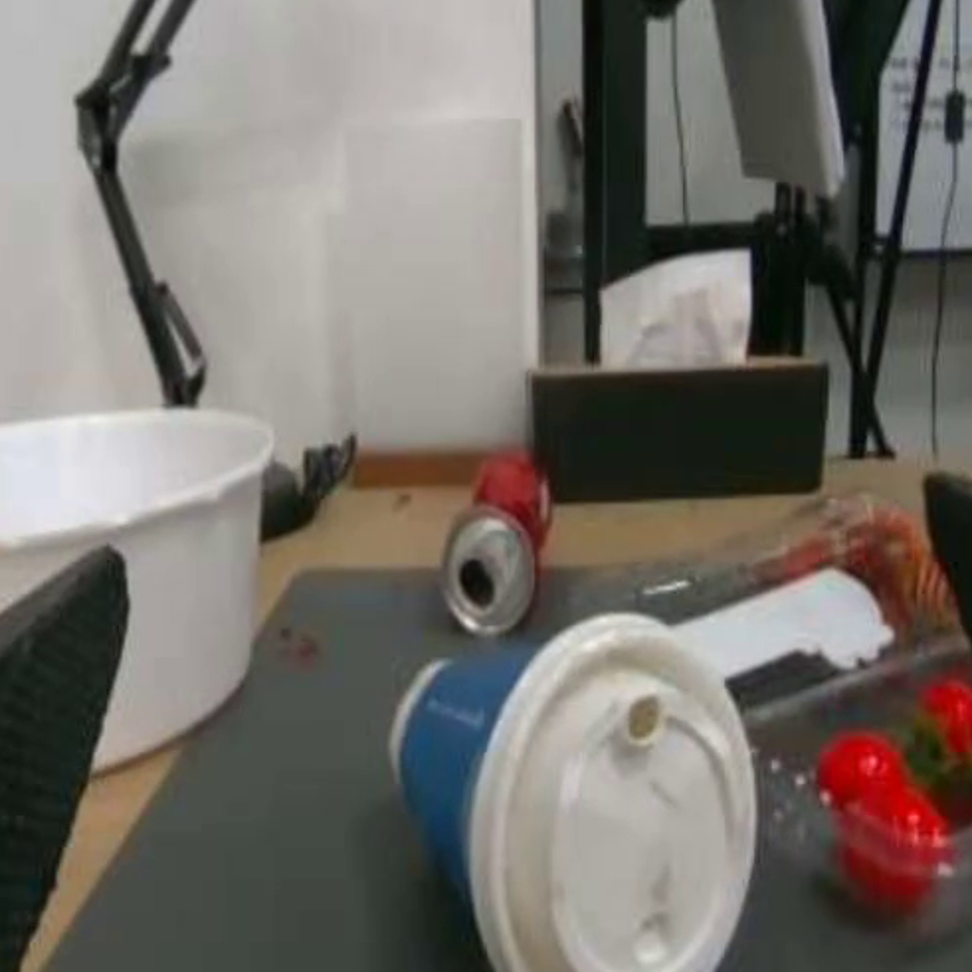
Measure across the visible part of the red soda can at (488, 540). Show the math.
Physical size ≈ 5.0 cm
Edges: (449, 533), (541, 551)
Apparent size = √((541 - 449)² + (551 - 533)²) = 94 px
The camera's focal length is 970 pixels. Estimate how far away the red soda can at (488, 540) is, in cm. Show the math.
Depth = focal length × physical size / apparent size = 970 × 5.0 / 94 = 51.6 cm
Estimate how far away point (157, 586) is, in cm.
40.8
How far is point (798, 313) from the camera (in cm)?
221.2
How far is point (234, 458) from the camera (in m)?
0.535
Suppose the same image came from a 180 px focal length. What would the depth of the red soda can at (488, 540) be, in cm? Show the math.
Depth = focal length × physical size / apparent size = 180 × 5.0 / 94 = 9.6 cm
